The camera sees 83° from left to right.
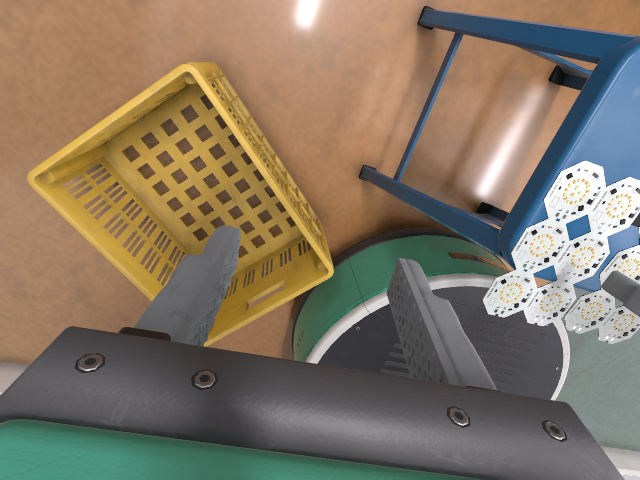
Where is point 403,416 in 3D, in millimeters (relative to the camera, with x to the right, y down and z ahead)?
(16, 34, 69)

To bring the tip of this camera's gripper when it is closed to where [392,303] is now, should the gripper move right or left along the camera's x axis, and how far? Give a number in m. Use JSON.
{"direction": "right", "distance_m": 0.033}

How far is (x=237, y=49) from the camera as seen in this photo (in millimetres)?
662

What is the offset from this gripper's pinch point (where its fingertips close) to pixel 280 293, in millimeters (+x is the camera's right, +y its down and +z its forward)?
(-73, 91, 509)

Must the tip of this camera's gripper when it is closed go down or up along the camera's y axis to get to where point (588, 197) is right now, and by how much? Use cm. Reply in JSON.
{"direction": "up", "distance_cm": 5.2}

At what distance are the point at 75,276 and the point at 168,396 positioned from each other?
940 mm

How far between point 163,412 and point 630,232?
48.6cm

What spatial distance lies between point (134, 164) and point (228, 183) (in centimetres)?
18.6

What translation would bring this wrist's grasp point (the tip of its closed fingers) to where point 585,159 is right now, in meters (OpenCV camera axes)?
(0.254, -0.087, 0.177)

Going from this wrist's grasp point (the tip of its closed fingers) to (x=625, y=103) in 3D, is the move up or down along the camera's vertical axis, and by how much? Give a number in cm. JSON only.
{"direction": "up", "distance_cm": 13.2}

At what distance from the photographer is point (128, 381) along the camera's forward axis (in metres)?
0.064

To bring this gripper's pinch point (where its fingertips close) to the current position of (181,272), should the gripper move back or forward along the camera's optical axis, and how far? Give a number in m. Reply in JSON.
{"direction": "back", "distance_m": 0.047}

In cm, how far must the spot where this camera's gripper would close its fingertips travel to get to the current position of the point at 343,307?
51.5

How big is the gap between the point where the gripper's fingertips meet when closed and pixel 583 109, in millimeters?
322

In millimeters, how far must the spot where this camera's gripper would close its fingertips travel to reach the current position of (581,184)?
325

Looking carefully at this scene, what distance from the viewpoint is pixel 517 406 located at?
7.7cm

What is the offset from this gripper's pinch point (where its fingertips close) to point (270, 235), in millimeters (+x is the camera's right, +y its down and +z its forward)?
(-112, -20, 659)

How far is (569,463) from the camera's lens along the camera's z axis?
0.221 ft

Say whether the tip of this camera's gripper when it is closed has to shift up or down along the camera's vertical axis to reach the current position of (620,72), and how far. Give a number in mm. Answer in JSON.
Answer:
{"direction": "up", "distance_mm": 154}

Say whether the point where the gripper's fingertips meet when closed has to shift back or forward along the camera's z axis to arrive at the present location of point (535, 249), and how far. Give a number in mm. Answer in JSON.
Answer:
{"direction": "forward", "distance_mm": 216}
